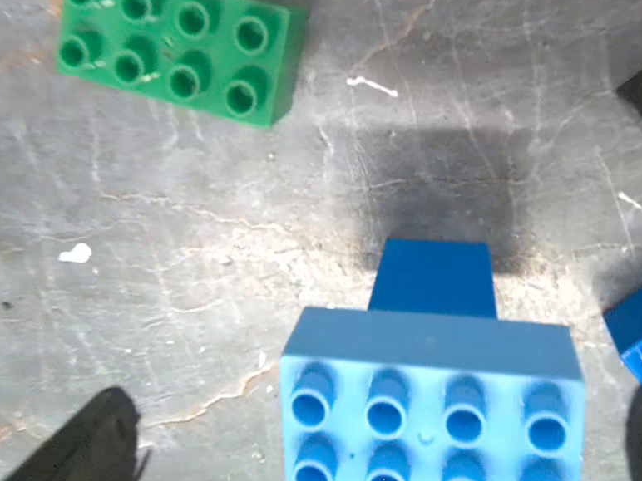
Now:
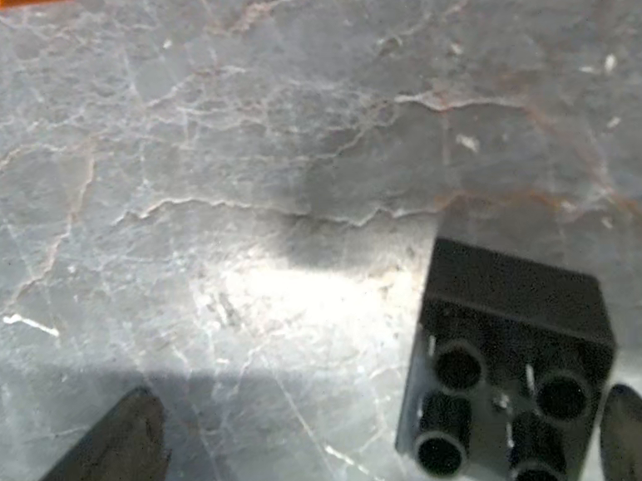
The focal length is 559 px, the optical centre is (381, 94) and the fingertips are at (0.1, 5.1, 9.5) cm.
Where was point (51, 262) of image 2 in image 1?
[409, 30]
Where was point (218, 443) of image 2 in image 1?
[523, 192]
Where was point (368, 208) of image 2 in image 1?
out of view
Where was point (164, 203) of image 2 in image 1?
out of view
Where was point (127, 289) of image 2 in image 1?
[473, 55]
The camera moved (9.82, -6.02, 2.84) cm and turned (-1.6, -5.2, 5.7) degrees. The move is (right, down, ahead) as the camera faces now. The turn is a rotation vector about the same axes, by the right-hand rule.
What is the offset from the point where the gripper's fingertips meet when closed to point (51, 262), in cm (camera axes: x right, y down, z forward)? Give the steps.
Match in image 1: (409, 30)
Lens distortion: small
Corrected for the turn = (409, 30) rotated by (1.6, 5.2, -5.7) degrees = (453, 9)
Parallax in x = 453 - 51 = 402 px
Pixels from centre = 453 - 381 = 72 px
Depth = (focal length × move right - pixels from centre × move ahead) / parallax = (559 × 9.82 - 72 × 2.84) / 402 = (5489.38 - 204.48) / 402 = 5284.9 / 402 = 13.1 cm
Right of the camera ≈ -7.7 cm
Down from the camera ≈ 3.7 cm
From the fingertips = (right, down, depth) - fingertips = (-7.7, 3.7, 13.1) - (0.1, 5.1, 9.5) = (-7.8, -1.4, 3.6) cm
Between the fingers? no
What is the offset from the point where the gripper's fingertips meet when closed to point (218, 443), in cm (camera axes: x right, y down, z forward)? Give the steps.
Match in image 1: (523, 192)
Lens distortion: small
Corrected for the turn = (523, 192) rotated by (1.6, 5.2, -5.7) degrees = (586, 161)
Parallax in x = 586 - 218 = 368 px
Pixels from centre = 586 - 381 = 205 px
Depth = (focal length × move right - pixels from centre × move ahead) / parallax = (559 × 9.82 - 205 × 2.84) / 368 = (5489.38 - 582.2) / 368 = 4907.18 / 368 = 13.3 cm
Right of the camera ≈ -3.9 cm
Down from the camera ≈ 7.8 cm
From the fingertips = (right, down, depth) - fingertips = (-3.9, 7.8, 13.3) - (0.1, 5.1, 9.5) = (-4.0, 2.7, 3.8) cm
Between the fingers? no
